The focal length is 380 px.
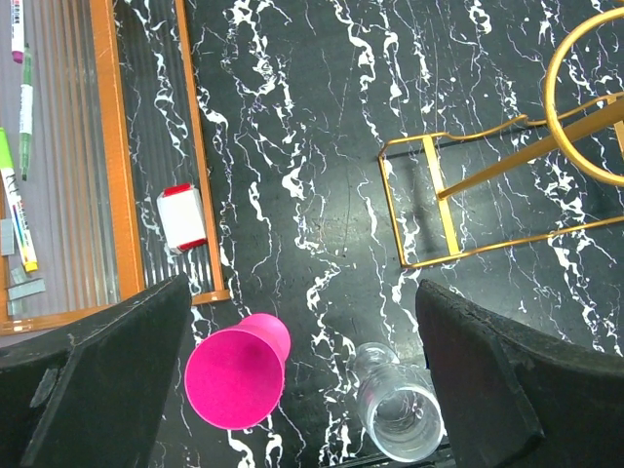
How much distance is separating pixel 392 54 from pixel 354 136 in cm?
12.9

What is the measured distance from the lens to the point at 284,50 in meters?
0.522

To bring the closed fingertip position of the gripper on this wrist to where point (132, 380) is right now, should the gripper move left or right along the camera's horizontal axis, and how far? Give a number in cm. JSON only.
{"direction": "left", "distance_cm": 4.4}

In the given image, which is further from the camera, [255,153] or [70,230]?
[255,153]

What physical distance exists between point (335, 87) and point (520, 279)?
347 mm

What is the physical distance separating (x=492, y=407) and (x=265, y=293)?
41.4 cm

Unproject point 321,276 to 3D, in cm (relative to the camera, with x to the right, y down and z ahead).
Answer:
(2.1, 5.1, 48.9)

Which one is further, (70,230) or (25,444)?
(70,230)

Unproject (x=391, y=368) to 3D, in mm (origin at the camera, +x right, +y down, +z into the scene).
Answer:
(77, 117, 340)

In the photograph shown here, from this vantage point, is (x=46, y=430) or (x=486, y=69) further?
(x=486, y=69)

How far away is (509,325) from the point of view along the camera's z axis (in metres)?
0.095

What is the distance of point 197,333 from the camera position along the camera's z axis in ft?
1.590

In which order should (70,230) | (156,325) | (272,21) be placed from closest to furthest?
(156,325)
(70,230)
(272,21)

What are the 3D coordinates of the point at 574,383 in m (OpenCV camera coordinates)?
(0.043, 0.023, 0.060)

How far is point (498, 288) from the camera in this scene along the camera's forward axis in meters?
0.483

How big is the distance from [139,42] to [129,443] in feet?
1.858

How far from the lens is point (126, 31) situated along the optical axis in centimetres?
52.8

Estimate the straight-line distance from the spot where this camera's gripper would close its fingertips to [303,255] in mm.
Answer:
343

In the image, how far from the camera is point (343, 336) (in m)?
0.481

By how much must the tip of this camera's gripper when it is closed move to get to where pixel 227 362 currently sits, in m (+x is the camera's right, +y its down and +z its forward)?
(-0.077, 0.109, 0.240)

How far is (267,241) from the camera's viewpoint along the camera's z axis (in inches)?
19.48

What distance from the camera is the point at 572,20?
20.38 inches

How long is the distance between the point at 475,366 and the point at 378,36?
528 millimetres

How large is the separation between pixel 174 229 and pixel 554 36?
1.872 feet

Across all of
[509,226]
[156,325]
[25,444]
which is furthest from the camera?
[509,226]

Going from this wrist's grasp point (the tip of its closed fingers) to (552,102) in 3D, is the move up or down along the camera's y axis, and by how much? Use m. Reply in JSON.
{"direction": "up", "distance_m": 0.077}

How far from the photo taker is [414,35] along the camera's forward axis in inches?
20.47
